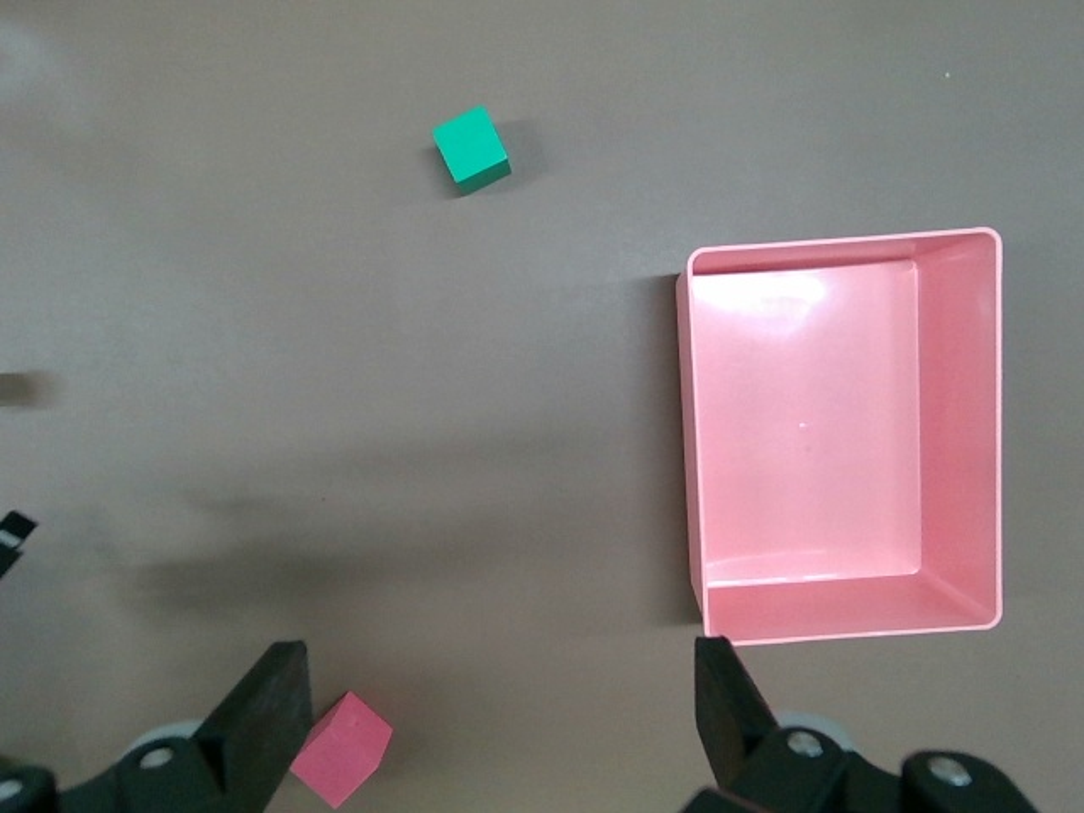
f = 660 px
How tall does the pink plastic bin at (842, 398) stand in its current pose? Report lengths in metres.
0.095 meters
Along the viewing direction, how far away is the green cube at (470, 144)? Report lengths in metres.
0.548 meters
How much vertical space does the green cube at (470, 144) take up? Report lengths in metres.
0.049 meters
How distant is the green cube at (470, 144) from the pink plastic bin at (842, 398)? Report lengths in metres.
0.407 meters
